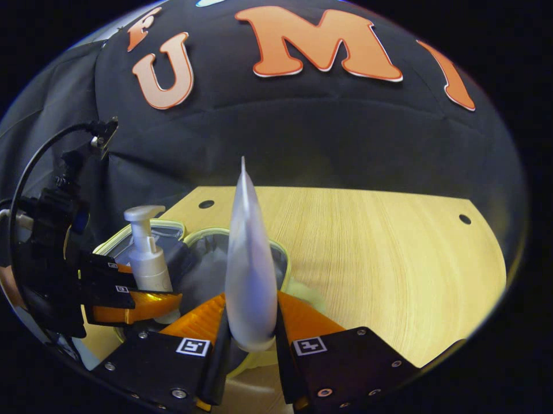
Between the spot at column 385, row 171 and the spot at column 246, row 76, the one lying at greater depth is the spot at column 385, row 171.
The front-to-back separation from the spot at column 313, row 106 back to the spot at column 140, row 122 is 8.7 cm.
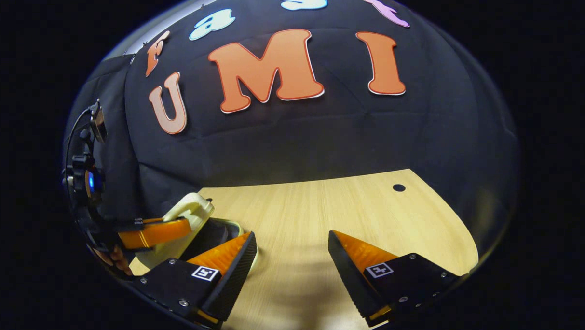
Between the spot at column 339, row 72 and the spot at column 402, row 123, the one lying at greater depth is the spot at column 402, row 123.
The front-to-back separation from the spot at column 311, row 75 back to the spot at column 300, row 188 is 22.9 cm.
